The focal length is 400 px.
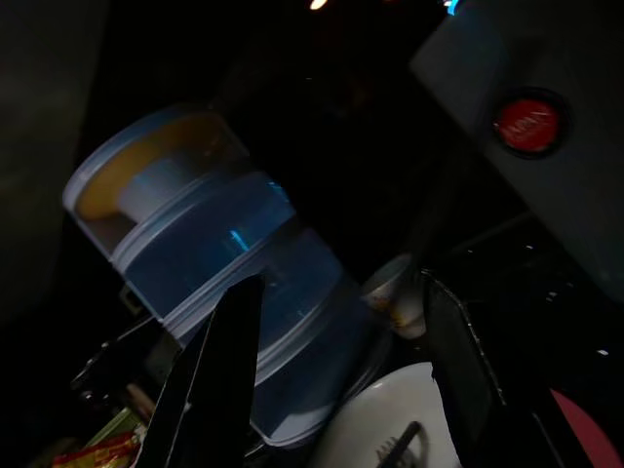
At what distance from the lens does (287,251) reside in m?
0.493

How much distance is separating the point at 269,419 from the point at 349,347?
0.447 feet

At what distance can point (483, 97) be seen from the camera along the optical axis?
27.6cm

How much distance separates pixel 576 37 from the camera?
234 mm

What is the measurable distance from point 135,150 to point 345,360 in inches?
14.25

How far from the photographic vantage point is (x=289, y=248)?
0.497 meters

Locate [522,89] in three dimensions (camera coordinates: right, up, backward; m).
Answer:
(0.136, 0.089, -0.255)

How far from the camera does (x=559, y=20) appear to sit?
0.234m

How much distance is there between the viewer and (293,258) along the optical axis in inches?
19.56

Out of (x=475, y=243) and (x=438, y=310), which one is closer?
(x=438, y=310)

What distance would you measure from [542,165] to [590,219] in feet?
0.166

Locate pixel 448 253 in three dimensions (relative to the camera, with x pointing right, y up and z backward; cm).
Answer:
(17.2, -3.5, -49.6)

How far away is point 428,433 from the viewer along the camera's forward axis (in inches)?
11.18

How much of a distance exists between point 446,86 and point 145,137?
0.346 metres

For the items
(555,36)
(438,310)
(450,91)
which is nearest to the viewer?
(438,310)

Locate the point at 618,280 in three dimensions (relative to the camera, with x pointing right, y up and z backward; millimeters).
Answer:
(222, -40, -284)

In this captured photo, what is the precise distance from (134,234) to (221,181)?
0.400ft

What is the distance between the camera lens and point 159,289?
0.495m

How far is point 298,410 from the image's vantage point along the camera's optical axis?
48.0cm

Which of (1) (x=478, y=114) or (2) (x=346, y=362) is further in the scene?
(2) (x=346, y=362)

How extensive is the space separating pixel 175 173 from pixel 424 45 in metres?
0.322

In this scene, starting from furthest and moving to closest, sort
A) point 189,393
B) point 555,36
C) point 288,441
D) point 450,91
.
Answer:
point 288,441 > point 450,91 > point 555,36 > point 189,393
